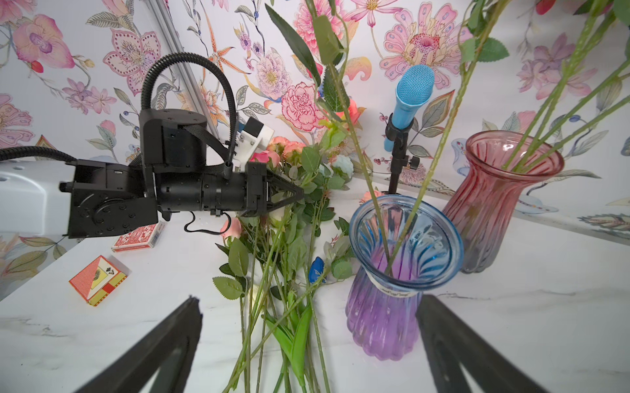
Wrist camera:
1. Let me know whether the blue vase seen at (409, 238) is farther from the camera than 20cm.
Yep
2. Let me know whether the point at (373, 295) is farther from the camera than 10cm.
Yep
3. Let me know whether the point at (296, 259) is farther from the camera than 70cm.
Nope
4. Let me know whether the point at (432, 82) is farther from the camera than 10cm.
Yep
